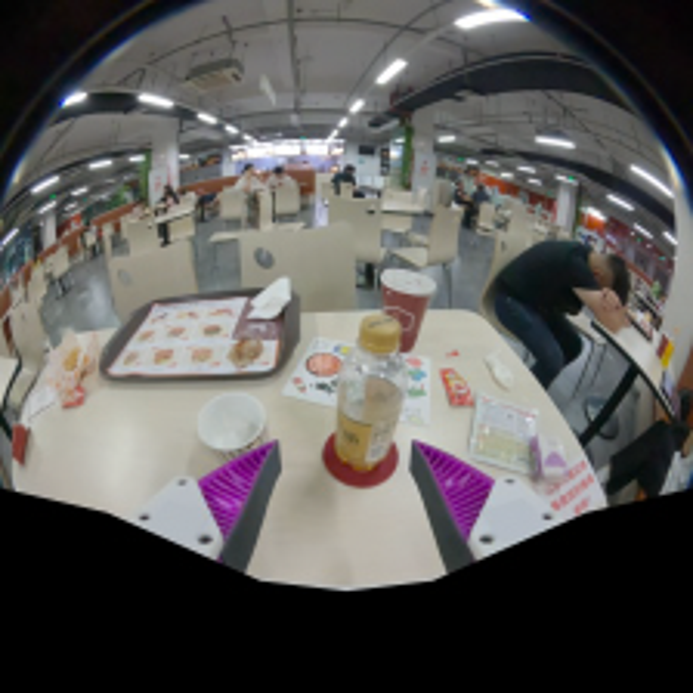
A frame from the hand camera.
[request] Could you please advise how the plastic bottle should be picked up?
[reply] Grip it gently around the middle from both sides and keep it upright as you lift.
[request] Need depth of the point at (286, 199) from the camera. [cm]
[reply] It's roughly 332.5 centimeters from the lens.
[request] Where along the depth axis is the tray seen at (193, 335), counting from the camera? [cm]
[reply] About 46.4 centimeters from the camera.
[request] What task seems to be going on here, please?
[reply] Possibly placing or picking up a bottle
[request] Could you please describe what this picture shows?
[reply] A gripper with purple-lined fingers is at a pale table in a busy-looking fast-food style restaurant, with a bottle, cups, a tray and some wrappers on the table and people seated in the background.
